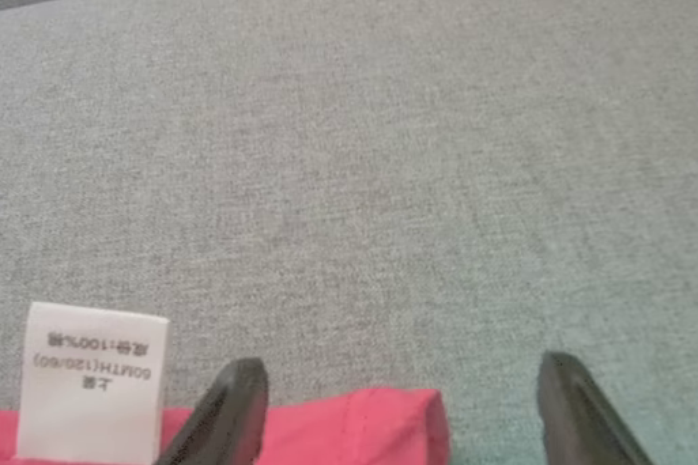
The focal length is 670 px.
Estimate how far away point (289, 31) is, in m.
0.236
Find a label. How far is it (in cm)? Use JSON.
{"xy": [90, 384], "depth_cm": 12.6}
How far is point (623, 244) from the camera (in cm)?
16.7
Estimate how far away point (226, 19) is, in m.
0.247
